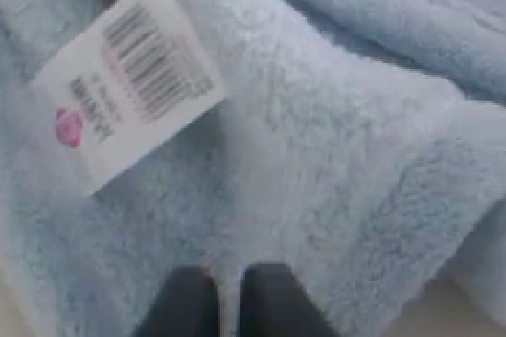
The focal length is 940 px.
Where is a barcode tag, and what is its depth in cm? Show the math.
Position in the image: (125, 85)
Endpoints: (54, 133), (194, 30)
Apparent size = √((194 − 54)² + (133 − 30)²) = 174 px
Real size ≈ 3.8 cm
Depth = focal length × real size ÷ apparent size = 940 × 3.8 ÷ 174 = 20.5 cm
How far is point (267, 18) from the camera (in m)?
0.20
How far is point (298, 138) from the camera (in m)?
0.19
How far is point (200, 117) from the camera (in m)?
0.21
